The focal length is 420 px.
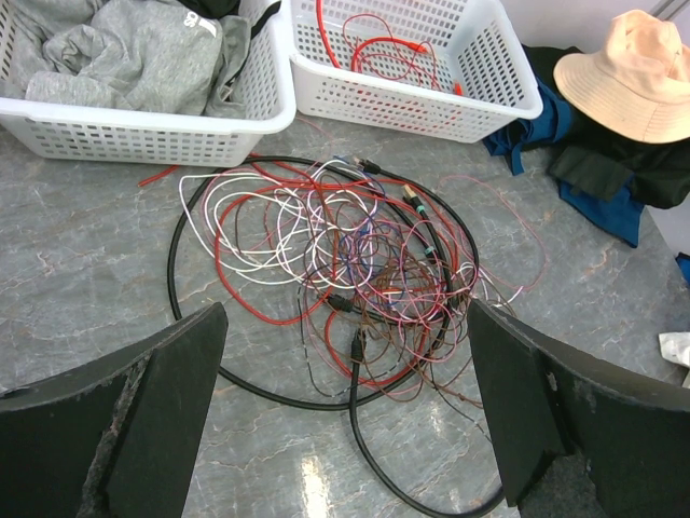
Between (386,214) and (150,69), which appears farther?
(386,214)

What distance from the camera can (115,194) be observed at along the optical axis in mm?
408

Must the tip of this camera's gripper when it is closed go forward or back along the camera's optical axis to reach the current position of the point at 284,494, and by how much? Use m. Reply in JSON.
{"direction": "forward", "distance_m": 0.200}

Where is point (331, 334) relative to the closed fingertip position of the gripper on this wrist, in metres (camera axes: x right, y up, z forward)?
(-0.018, -0.056, 0.278)

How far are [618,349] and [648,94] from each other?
0.37 m

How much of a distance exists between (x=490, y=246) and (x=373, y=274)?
0.19 metres

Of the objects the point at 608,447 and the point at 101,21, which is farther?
the point at 101,21

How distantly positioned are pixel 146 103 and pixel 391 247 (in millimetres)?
293

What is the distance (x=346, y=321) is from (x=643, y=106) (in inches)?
21.99

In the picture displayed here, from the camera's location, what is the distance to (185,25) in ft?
1.35

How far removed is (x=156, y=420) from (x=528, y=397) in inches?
3.40

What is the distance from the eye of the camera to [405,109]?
52.4 centimetres

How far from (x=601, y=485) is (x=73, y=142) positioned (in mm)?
431

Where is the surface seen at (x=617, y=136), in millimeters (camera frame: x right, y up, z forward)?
(428, 199, 673)

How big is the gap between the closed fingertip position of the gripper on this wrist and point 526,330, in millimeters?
61

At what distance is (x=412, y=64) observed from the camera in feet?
2.17

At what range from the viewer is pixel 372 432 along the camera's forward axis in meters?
0.40

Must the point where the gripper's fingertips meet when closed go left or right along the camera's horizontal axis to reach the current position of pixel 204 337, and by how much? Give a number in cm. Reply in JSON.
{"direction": "left", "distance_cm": 4.2}

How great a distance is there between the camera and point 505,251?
57.2 cm

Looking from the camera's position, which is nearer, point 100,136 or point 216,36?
point 100,136

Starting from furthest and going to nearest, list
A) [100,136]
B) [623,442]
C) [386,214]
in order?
[386,214], [100,136], [623,442]

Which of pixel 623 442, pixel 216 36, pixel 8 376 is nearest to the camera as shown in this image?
pixel 623 442

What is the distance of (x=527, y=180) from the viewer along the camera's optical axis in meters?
0.66

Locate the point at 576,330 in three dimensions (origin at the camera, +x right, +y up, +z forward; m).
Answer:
(0.299, -0.094, 0.558)

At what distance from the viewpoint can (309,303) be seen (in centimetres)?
43.2

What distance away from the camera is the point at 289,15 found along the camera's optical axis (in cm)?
45.9

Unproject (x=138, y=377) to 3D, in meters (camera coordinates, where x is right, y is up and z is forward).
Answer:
(-0.045, -0.024, 0.088)
